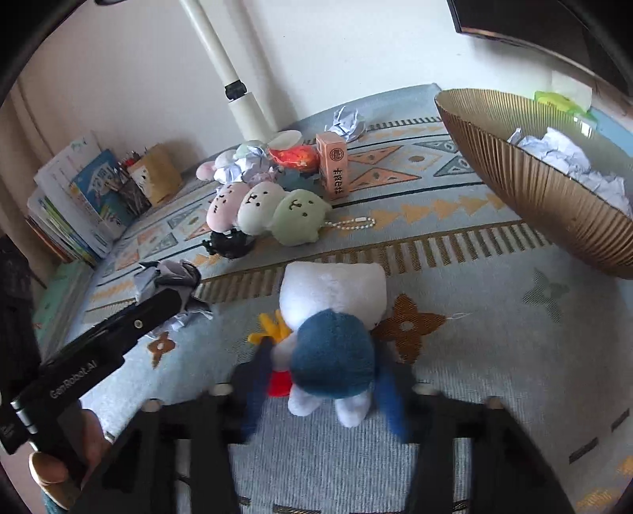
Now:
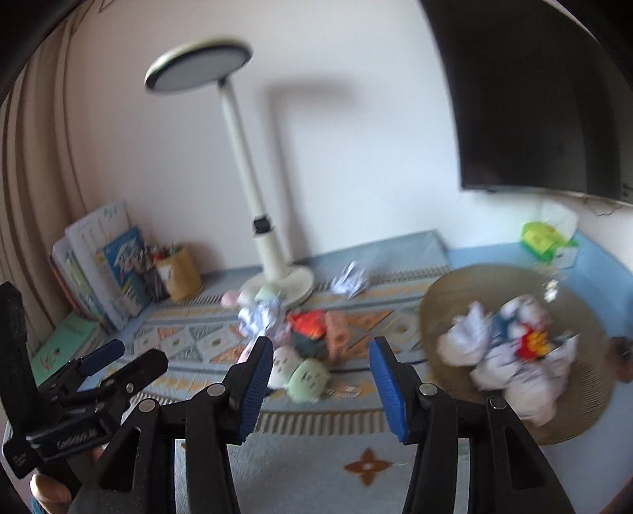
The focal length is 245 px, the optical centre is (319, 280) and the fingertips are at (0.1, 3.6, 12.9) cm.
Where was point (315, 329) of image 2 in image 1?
[302, 156]
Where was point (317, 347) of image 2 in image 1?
[309, 184]
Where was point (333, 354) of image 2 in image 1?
[331, 184]
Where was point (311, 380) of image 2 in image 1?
[301, 209]
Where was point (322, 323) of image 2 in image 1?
[312, 150]
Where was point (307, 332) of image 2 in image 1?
[294, 162]
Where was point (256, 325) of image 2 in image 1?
[234, 182]
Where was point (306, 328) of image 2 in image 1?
[291, 158]
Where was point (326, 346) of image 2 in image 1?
[321, 178]
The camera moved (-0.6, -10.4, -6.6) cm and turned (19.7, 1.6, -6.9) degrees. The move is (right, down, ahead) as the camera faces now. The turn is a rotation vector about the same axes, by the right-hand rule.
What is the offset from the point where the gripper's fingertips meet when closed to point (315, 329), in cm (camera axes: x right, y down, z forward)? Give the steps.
In image 1: (302, 156)
Lens distortion: too large to triangulate
Depth ≈ 30.5 cm
Right of the camera = (x - centre x) * depth / focal length = (315 - 319) * 30.5 / 245 = -0.5 cm
Down from the camera = (y - centre y) * depth / focal length = (329 - 280) * 30.5 / 245 = 6.1 cm
Offset = (right, down, depth) - fingertips = (-0.5, 6.1, 30.5) - (0.1, 3.6, 12.9) = (-0.6, 2.5, 17.6) cm
Between the fingers? no
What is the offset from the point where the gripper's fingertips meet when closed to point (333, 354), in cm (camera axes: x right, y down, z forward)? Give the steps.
In image 1: (331, 184)
Lens distortion: too large to triangulate
Depth ≈ 29.3 cm
Right of the camera ≈ 1.7 cm
Down from the camera ≈ 9.2 cm
Offset = (right, down, depth) - fingertips = (1.7, 9.2, 29.3) - (0.1, 3.6, 12.9) = (1.6, 5.6, 16.4) cm
Between the fingers? no
